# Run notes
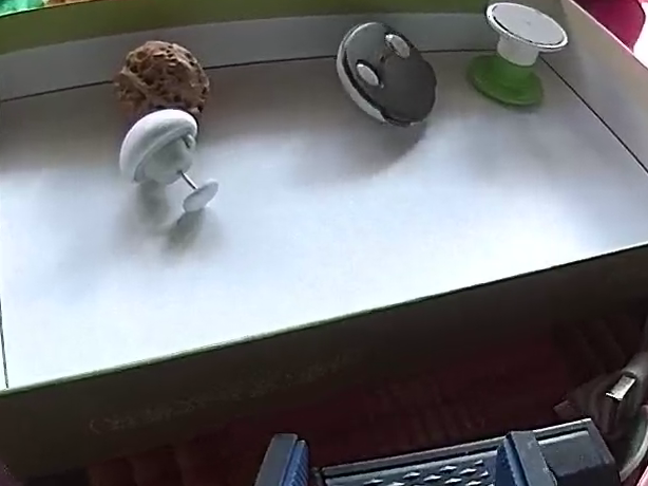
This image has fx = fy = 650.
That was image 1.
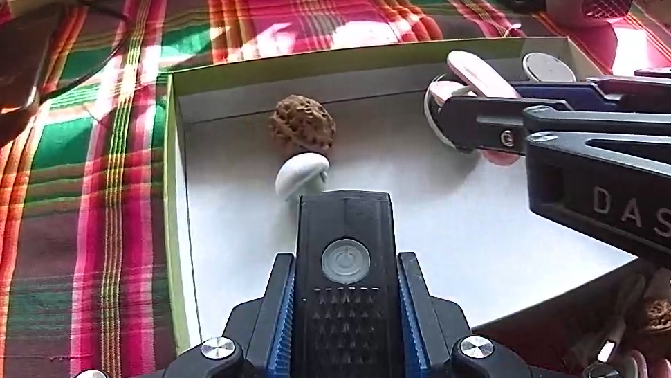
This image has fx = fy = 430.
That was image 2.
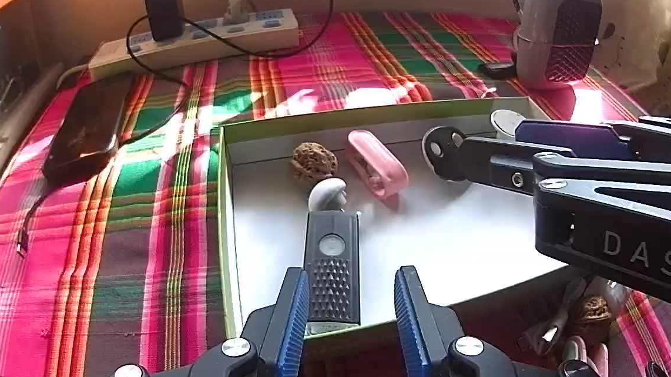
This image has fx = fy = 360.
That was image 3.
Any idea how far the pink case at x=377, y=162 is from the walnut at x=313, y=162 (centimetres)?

3.9

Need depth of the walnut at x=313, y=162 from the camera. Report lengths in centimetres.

21.4

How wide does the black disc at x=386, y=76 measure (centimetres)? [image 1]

4.1

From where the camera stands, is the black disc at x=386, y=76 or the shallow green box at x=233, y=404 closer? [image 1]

shallow green box

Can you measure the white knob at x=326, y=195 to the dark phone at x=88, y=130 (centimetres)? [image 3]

23.0

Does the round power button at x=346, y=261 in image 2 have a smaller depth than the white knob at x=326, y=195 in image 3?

yes

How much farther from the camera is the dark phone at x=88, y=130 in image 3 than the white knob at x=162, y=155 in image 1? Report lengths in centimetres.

8.4

